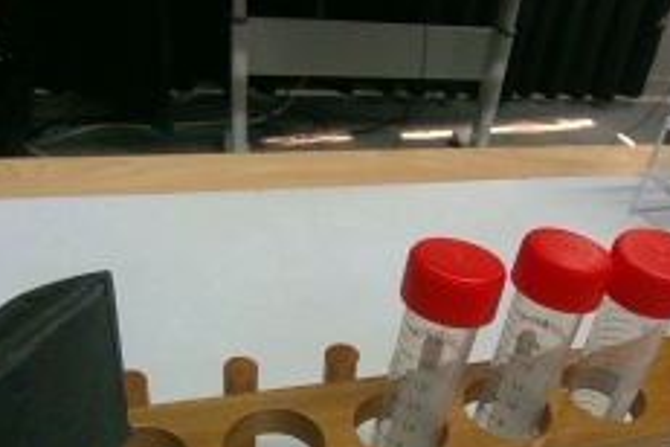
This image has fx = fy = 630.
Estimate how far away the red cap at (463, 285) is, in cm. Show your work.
Physical size ~ 1.9 cm
Opposite edges: (407, 271), (500, 294)
Apparent size = sqrt((500 - 407)**2 + (294 - 271)**2) = 96 px
Depth = focal length * physical size / apparent size = 630 * 1.9 / 96 = 12.5 cm
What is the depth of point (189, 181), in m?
0.45
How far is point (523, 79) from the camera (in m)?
2.41
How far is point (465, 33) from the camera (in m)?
1.77
